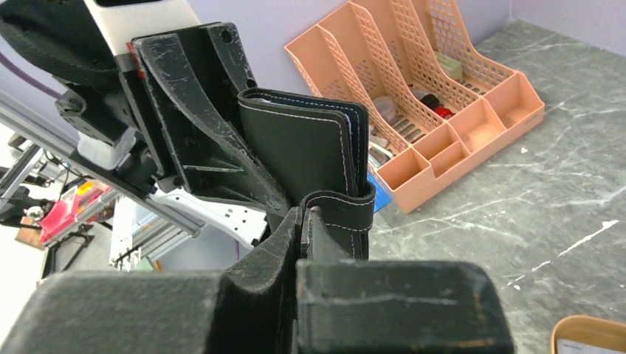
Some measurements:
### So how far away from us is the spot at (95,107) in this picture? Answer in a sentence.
Seen from the camera, the spot at (95,107) lies at a depth of 27.9 cm.

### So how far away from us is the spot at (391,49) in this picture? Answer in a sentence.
Seen from the camera, the spot at (391,49) lies at a depth of 73.3 cm.

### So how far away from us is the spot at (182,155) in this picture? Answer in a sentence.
Seen from the camera, the spot at (182,155) lies at a depth of 20.0 cm.

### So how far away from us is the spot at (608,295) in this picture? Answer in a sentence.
Seen from the camera, the spot at (608,295) lies at a depth of 42.7 cm.

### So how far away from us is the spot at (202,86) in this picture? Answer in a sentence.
Seen from the camera, the spot at (202,86) lies at a depth of 19.7 cm.

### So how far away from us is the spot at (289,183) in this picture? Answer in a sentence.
Seen from the camera, the spot at (289,183) lies at a depth of 17.3 cm.

